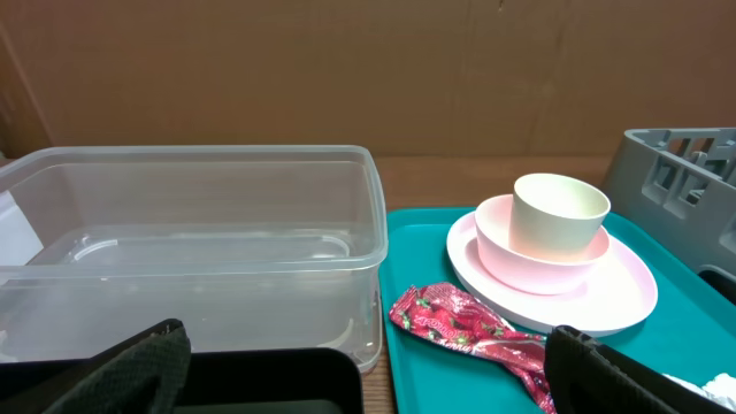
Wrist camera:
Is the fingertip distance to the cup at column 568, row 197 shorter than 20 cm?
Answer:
Nope
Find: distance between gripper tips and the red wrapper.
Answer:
About 21.3 cm
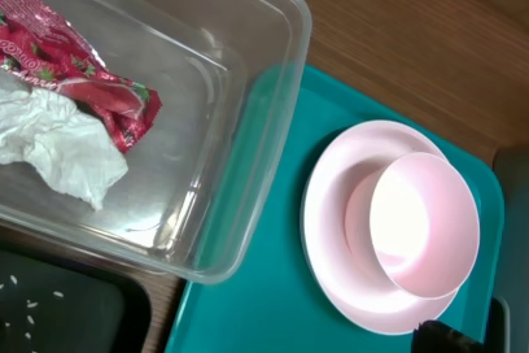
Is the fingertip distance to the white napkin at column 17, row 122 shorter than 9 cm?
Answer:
Nope
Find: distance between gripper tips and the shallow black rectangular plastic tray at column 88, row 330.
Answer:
About 22.3 cm
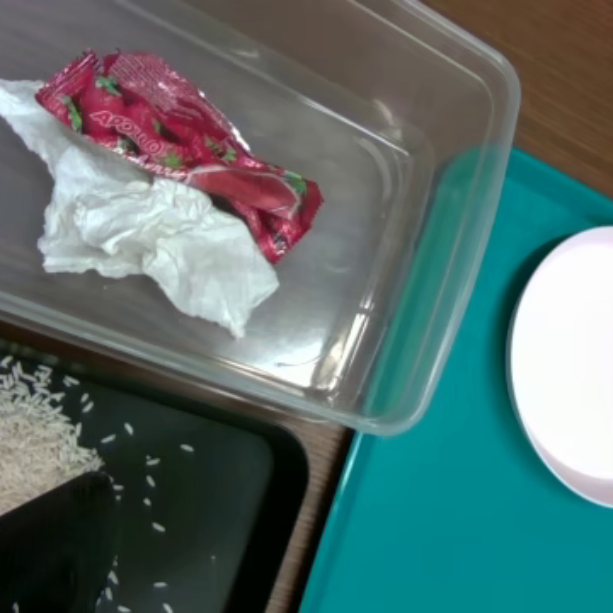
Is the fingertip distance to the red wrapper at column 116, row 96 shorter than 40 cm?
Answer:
Yep
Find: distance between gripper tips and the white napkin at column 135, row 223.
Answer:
About 21.1 cm
